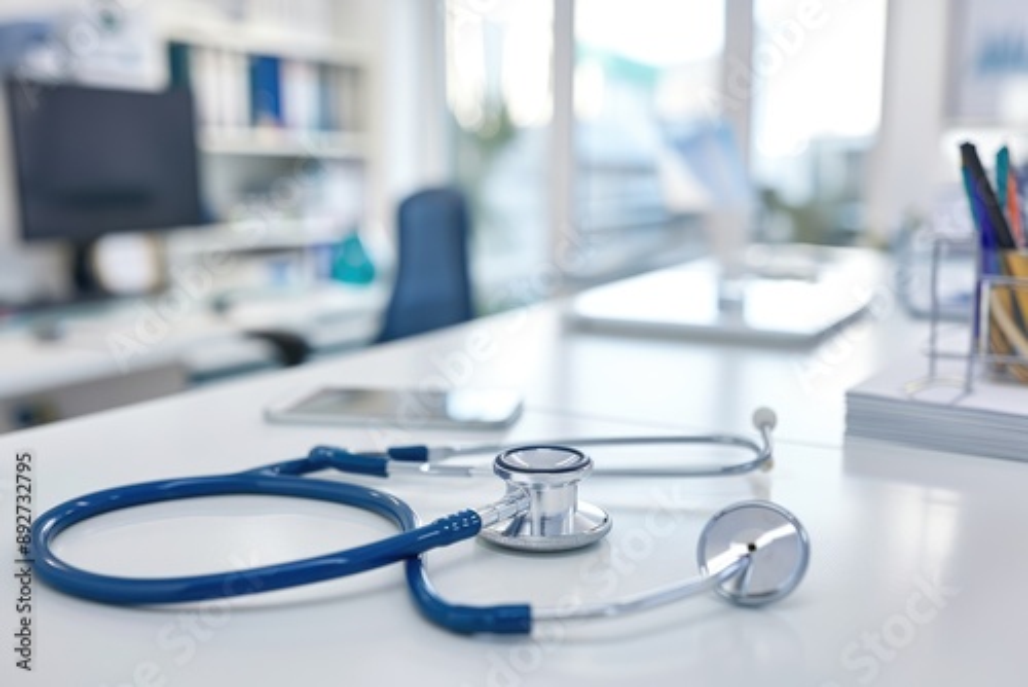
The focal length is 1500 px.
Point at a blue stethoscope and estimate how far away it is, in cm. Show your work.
Pixel: (515, 521)
Endpoints: (33, 533), (798, 527)
Apparent size = √((798 - 33)² + (533 - 527)²) = 765 px
Physical size ≈ 24.9 cm
Depth = focal length × physical size / apparent size = 1500 × 24.9 / 765 = 48.8 cm
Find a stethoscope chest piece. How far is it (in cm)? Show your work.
Pixel: (547, 500)
Endpoints: (523, 447), (568, 550)
Apparent size = √((568 - 523)² + (550 - 447)²) = 112 px
Physical size ≈ 3.8 cm
Depth = focal length × physical size / apparent size = 1500 × 3.8 / 112 = 50.9 cm
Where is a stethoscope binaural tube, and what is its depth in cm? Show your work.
Pixel: (447, 453)
Endpoints: (315, 449), (772, 445)
Apparent size = √((772 - 315)² + (449 - 445)²) = 457 px
Physical size ≈ 17.5 cm
Depth = focal length × physical size / apparent size = 1500 × 17.5 / 457 = 57.4 cm
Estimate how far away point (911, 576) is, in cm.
49.9
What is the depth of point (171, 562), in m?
0.500
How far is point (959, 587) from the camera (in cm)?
49.4
